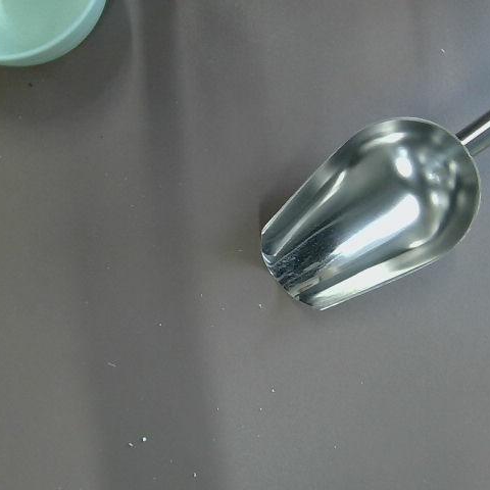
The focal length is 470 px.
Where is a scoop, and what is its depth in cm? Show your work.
Location: (392, 201)
Edge pixels: (393, 119), (451, 247)
Size in the image = √((451 − 393)² + (247 − 119)²) = 141 px
Real size ≈ 9.0 cm
Depth = focal length × real size / size in the image = 470 × 9.0 / 141 = 30.0 cm
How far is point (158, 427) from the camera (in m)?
0.349
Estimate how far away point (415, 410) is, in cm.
34.2
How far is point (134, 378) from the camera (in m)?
0.349
